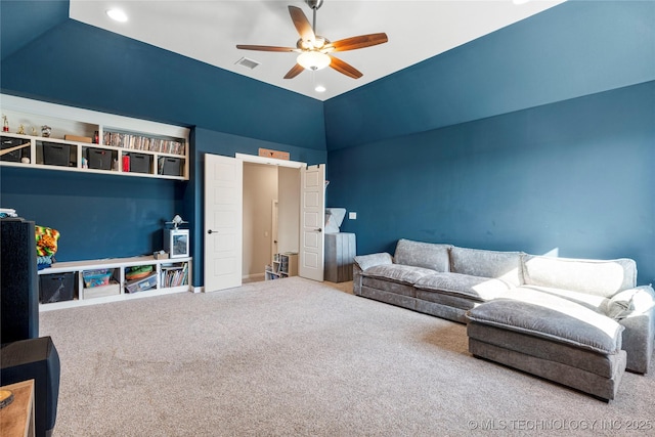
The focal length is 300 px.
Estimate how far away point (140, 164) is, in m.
4.479
